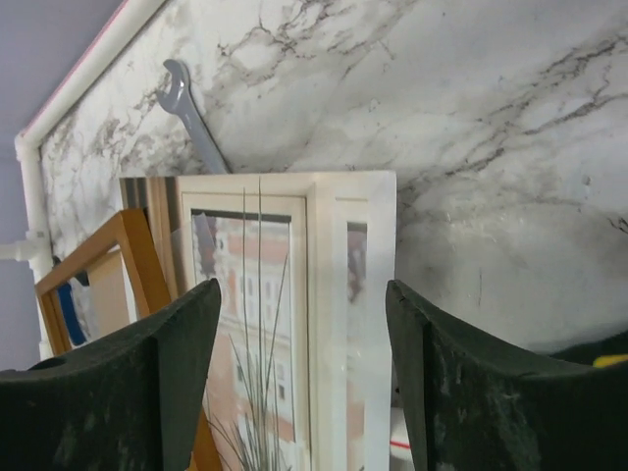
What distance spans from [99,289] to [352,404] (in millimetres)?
344

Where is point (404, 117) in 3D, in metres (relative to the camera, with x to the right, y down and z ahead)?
(0.049, -0.068, 0.215)

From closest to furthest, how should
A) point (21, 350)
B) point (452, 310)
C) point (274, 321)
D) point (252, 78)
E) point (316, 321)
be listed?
point (452, 310) → point (316, 321) → point (274, 321) → point (252, 78) → point (21, 350)

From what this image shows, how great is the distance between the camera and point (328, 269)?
216 millimetres

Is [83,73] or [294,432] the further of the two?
[83,73]

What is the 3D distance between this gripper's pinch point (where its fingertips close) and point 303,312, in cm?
8.5

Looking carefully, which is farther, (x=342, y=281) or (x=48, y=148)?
(x=48, y=148)

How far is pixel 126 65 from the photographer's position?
1.423 feet

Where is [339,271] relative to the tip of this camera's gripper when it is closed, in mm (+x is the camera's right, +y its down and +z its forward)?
(18, -1, 62)

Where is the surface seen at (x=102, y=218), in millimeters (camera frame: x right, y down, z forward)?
(-286, -27, 508)

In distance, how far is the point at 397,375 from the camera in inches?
5.03

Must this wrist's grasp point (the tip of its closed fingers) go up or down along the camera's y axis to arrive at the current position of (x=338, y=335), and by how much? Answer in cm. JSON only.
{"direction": "down", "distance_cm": 3.5}

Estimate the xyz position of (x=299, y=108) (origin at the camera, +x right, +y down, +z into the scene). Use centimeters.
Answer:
(-1.2, -9.0, 26.6)

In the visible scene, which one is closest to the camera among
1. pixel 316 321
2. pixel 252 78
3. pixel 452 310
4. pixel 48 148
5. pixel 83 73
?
pixel 452 310

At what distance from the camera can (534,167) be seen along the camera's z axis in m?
0.175

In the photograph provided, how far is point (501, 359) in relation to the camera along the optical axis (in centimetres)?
7.2

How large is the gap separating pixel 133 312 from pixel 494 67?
36.4 centimetres

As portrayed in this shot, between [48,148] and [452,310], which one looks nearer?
[452,310]

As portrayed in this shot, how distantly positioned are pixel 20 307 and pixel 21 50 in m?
0.512

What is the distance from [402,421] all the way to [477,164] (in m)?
0.138

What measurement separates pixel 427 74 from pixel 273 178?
4.08 inches

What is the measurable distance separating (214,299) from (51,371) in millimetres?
75

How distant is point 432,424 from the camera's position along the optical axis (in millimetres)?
88

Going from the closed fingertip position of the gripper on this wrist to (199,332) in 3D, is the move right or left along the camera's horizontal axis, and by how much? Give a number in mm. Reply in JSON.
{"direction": "left", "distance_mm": 31}

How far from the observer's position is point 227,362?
0.939 ft

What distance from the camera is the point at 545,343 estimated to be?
0.176m

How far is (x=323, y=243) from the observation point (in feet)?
0.708
